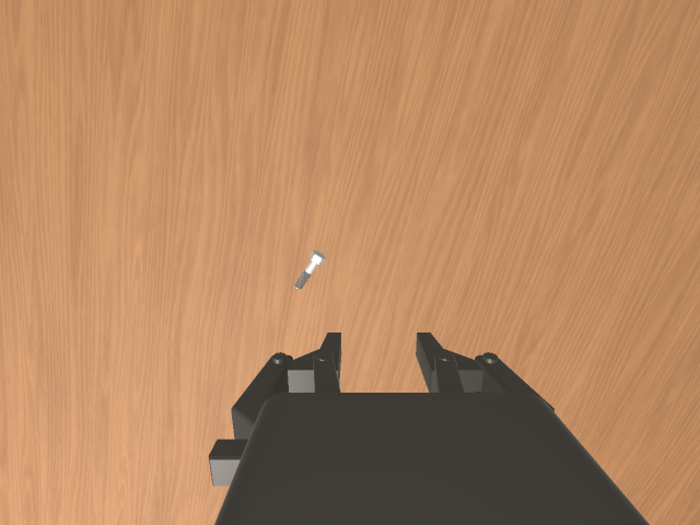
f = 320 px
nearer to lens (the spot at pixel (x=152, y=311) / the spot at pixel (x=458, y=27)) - the spot at pixel (x=458, y=27)
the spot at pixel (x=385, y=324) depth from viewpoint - 22.6 cm
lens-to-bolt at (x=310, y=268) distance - 20.9 cm
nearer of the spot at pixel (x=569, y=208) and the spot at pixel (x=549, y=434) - the spot at pixel (x=549, y=434)
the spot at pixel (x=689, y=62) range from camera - 17.8 cm
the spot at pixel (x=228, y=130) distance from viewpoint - 19.5 cm
